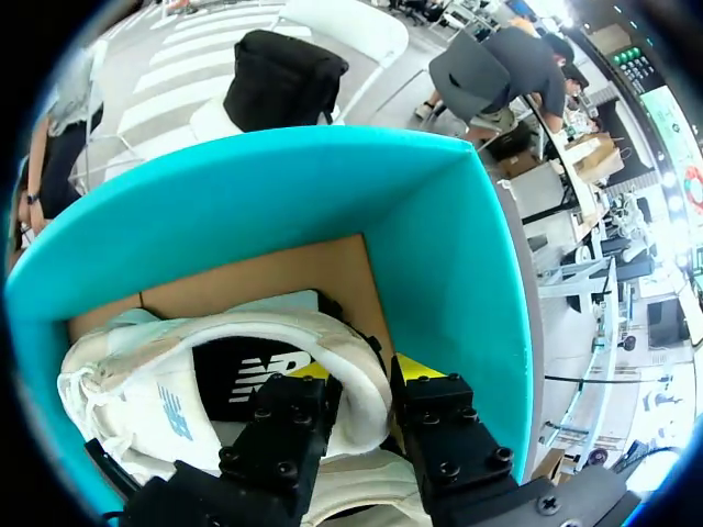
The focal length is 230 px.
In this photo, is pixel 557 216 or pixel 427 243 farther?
pixel 557 216

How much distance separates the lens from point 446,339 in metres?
0.138

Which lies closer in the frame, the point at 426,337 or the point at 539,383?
the point at 426,337

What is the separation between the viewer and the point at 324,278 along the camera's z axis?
0.190m

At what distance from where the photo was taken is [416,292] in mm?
156

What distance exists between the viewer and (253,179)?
2.63 inches

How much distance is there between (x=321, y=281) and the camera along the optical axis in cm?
18.9

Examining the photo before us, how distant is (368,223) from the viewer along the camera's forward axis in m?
0.176

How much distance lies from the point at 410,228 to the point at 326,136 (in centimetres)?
9.2

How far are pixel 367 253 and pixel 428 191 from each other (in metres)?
0.099

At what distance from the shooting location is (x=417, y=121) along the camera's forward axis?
1.375 metres

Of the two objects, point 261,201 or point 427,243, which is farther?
point 427,243

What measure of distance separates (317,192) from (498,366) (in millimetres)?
125

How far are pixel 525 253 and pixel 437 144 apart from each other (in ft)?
1.180

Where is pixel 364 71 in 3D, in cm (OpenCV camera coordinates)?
(-2.0, -147.9, 125.4)

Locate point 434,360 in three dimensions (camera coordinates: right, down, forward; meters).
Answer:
(0.049, 0.066, 0.155)

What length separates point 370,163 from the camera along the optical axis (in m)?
0.083
